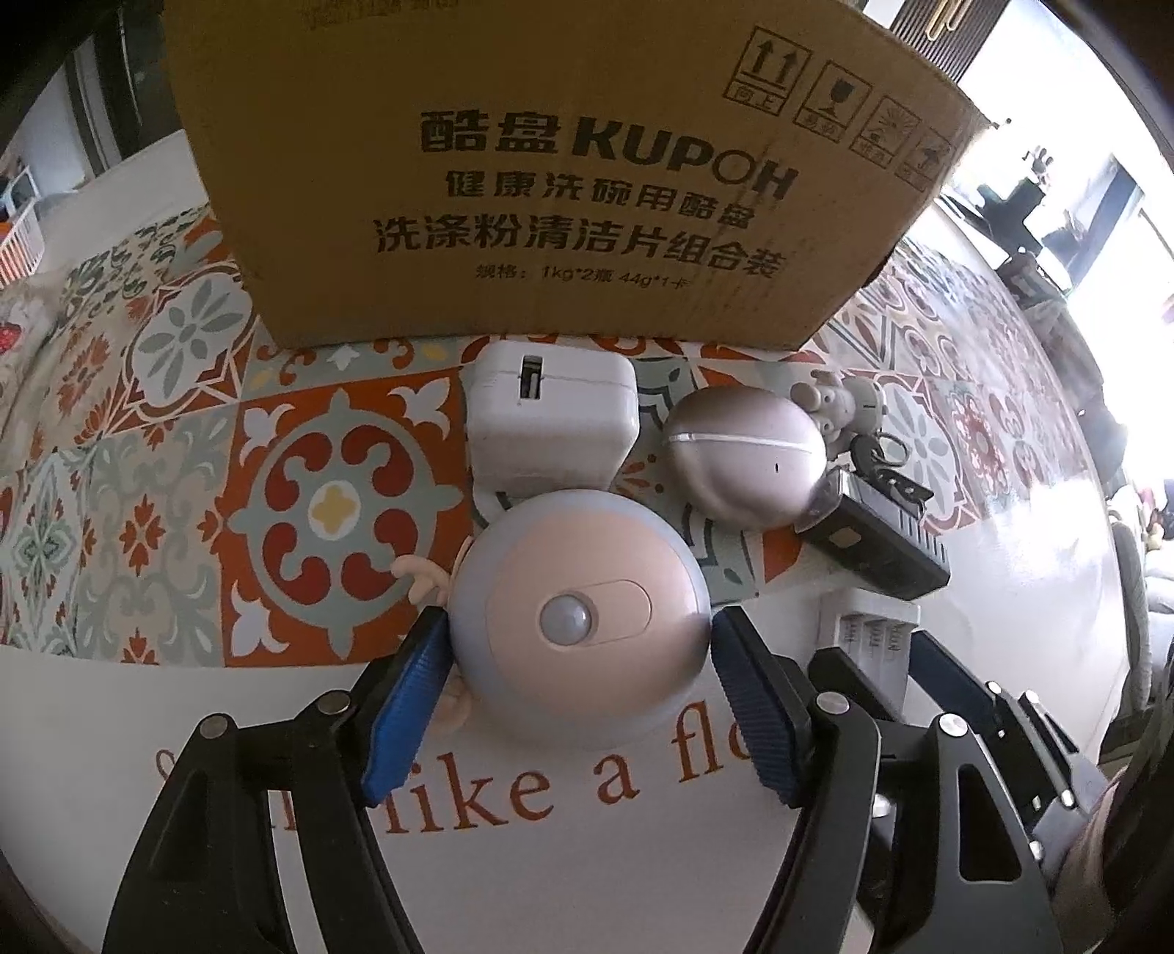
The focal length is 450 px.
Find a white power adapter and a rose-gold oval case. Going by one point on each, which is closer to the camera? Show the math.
White power adapter: pixel (551, 423), depth ~ 10.9 cm
Rose-gold oval case: pixel (745, 456), depth ~ 13.7 cm
Depths: 10.9 < 13.7
Closer: white power adapter
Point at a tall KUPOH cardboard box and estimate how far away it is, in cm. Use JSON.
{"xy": [558, 169], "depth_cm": 9.6}
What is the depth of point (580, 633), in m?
0.10
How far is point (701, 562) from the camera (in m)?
0.15
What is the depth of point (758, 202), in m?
0.11
